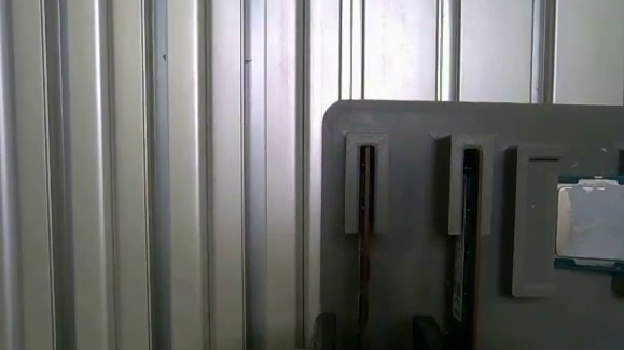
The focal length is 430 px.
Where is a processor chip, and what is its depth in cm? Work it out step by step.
Pixel: (605, 210)
Edges: (601, 270), (605, 176)
Apparent size = sqrt((605 - 601)^2 + (270 - 176)^2) = 94 px
Real size ≈ 3.7 cm
Depth = focal length * real size / apparent size = 430 * 3.7 / 94 = 16.9 cm
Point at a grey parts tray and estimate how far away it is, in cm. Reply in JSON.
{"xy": [616, 326], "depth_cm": 17.3}
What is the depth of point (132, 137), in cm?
17.3
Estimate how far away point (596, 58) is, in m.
0.173
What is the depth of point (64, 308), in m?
0.176
